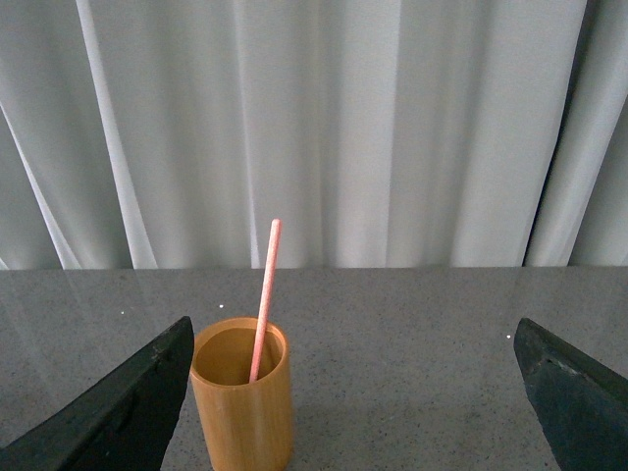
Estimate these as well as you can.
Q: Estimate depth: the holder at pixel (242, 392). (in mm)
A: 285 mm
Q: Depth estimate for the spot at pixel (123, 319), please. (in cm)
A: 54.7 cm
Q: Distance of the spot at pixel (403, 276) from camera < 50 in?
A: yes
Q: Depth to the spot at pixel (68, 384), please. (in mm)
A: 451 mm
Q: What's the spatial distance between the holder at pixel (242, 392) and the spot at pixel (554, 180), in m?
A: 0.552 m
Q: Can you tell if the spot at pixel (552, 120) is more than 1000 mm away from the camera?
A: no
